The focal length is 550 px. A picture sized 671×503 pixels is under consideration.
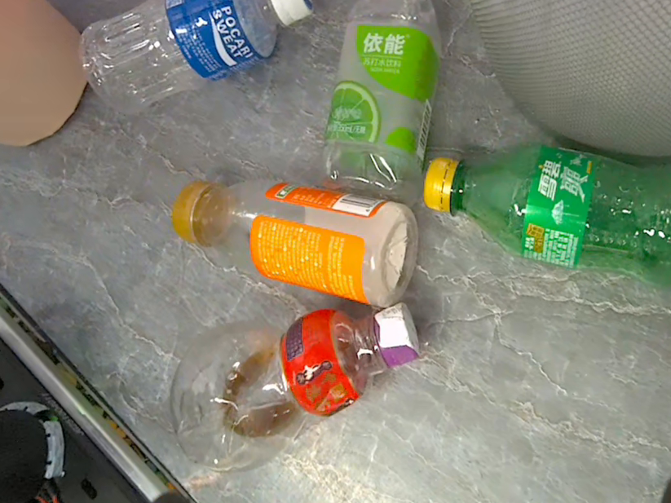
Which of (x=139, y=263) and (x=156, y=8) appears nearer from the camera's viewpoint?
(x=156, y=8)

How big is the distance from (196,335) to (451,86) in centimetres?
24.0

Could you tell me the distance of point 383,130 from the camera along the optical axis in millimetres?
316

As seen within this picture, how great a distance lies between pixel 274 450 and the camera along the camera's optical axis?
37.0 centimetres

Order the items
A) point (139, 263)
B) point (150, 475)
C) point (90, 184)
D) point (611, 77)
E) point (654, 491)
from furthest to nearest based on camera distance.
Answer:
point (90, 184) → point (139, 263) → point (150, 475) → point (654, 491) → point (611, 77)

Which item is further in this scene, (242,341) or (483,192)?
(242,341)

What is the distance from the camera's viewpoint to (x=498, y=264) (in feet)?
1.100

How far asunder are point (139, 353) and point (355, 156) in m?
0.214

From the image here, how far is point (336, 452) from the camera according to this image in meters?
0.355

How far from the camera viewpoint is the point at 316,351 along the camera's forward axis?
0.313 meters

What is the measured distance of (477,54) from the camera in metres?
0.363

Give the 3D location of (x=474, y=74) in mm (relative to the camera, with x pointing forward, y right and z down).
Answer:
(361, 97, -114)

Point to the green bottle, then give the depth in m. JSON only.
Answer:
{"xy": [589, 213], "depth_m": 0.266}

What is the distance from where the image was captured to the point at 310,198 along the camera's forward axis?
0.329m

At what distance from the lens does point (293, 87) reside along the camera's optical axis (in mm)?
411

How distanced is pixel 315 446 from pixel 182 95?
26.6cm

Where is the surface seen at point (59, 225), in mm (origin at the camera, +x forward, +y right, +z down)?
(466, -210, -21)

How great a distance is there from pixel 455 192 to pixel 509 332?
0.285ft
